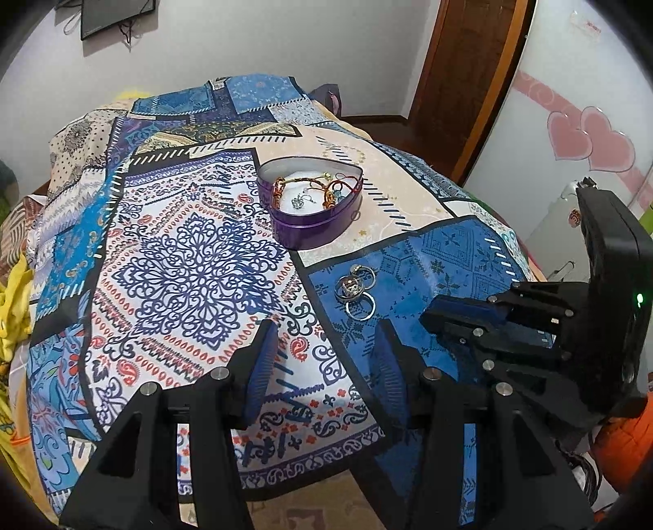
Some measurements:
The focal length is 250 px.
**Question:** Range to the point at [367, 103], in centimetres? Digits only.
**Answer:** 166.5

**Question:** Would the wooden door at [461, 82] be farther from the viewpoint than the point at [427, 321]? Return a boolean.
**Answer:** true

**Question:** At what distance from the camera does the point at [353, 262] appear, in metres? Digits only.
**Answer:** 0.196

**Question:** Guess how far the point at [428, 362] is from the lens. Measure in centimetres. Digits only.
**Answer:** 14.8

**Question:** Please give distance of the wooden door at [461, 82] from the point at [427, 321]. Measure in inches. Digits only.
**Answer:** 76.5

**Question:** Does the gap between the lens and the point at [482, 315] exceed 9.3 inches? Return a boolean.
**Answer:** false

